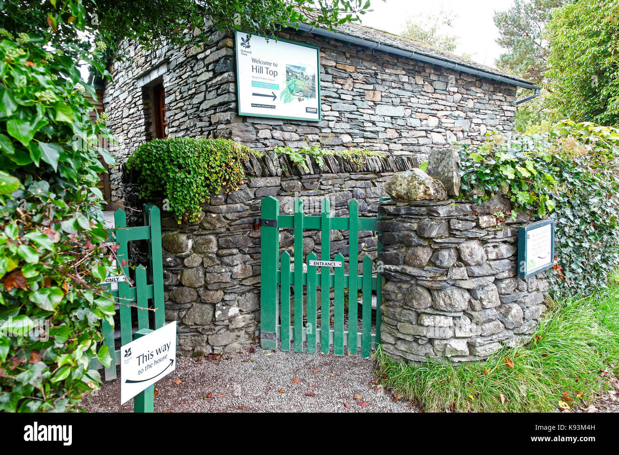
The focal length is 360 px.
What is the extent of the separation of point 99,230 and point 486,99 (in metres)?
8.87

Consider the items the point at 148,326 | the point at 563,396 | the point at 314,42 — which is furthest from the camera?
the point at 314,42

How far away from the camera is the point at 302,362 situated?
3.35 m

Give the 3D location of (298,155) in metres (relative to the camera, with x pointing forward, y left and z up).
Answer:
(4.04, 0.12, 0.80)

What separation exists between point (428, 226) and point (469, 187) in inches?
19.2

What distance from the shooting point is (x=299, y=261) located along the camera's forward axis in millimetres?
3391

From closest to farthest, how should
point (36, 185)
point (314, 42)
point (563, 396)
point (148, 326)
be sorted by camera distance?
1. point (36, 185)
2. point (563, 396)
3. point (148, 326)
4. point (314, 42)

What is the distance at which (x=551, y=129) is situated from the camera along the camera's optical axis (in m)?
4.36

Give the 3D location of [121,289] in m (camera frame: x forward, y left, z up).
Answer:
(3.02, 1.57, -0.52)

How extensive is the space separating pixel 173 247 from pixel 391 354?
2.16 metres

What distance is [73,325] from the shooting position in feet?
4.79

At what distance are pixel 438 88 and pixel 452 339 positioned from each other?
6050 millimetres

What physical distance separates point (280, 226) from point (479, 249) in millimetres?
1749

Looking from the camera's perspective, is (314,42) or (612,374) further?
(314,42)

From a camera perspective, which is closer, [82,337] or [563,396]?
[82,337]

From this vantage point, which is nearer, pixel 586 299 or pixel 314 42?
pixel 586 299

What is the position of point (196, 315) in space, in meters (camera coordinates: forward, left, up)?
(3.42, 1.07, -0.83)

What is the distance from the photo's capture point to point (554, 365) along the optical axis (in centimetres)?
298

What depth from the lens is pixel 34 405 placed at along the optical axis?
1.24m

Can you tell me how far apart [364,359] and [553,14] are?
12007mm

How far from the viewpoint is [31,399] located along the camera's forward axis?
1.26 meters

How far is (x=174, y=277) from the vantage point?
3.38 meters

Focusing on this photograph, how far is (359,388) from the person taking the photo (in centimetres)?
293
